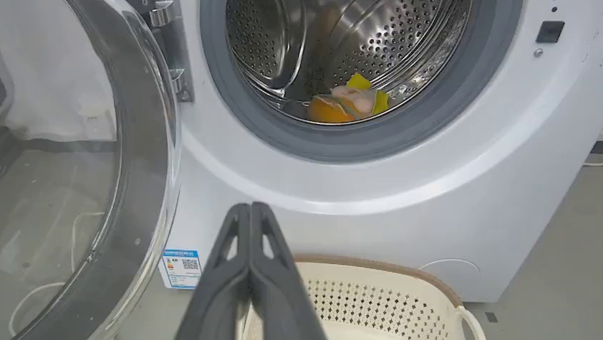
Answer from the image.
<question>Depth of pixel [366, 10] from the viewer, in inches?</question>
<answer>29.4 inches.</answer>
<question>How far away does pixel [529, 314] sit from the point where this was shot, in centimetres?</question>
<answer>66.3 centimetres.</answer>
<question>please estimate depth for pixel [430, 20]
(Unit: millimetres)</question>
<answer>727 millimetres.</answer>
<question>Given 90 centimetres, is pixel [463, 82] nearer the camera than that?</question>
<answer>Yes.</answer>
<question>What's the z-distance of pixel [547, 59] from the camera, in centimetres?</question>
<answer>42.0 centimetres.</answer>
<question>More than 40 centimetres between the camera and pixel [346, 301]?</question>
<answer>Yes.</answer>
